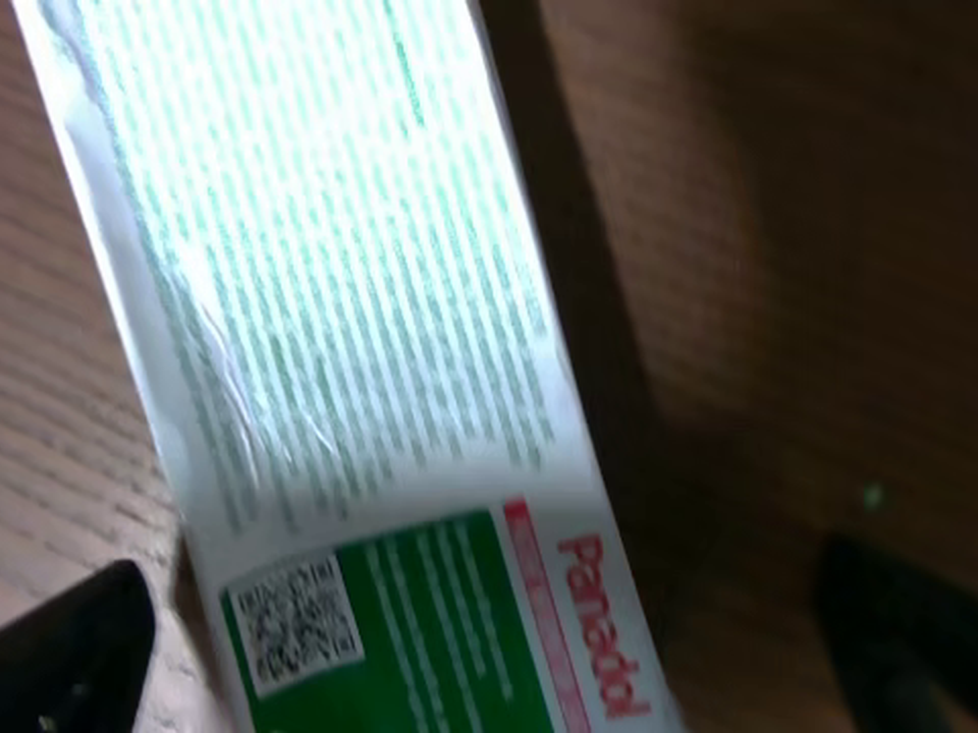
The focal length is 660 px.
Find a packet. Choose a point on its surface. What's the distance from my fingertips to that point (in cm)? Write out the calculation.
Where the fingertips would meet: pixel (465, 606), depth ≈ 9.5 cm
Packet: pixel (280, 129), depth ≈ 7.4 cm
Forward = object depth - fingertip depth = 7.4 - 9.5 = -2.1 cm
Right of the fingertips ≈ -2.1 cm
Down from the fingertips ≈ -6.1 cm
Straight-line distance = √(forward² + right² + down²) = √((-2.1)² + (-2.1)² + (-6.1)²) = 6.8 cm
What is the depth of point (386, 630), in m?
0.076
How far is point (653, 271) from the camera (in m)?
0.096
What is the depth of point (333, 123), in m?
0.074
